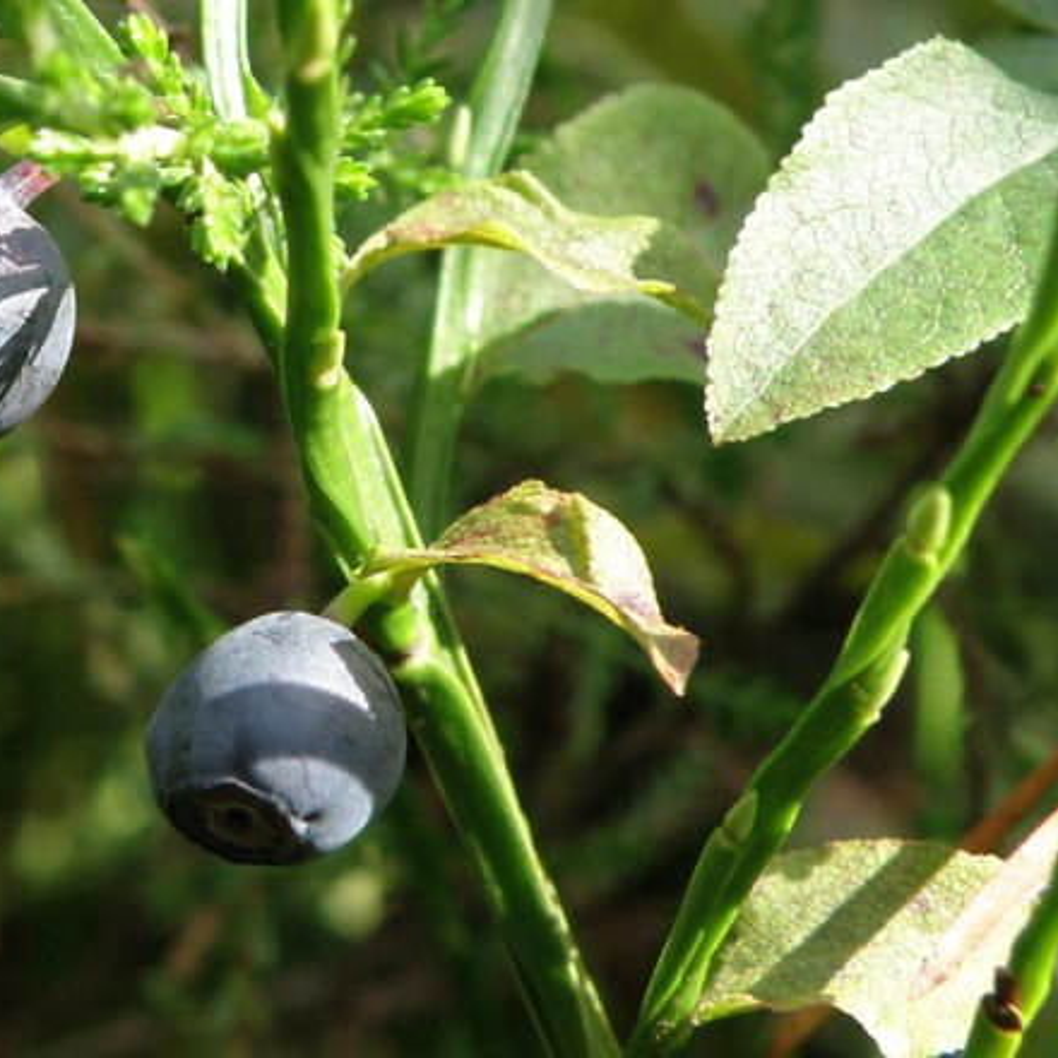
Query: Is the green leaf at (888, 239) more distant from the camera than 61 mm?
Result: Yes
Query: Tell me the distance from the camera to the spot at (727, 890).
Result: 93 mm
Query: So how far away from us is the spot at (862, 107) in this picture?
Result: 97 mm
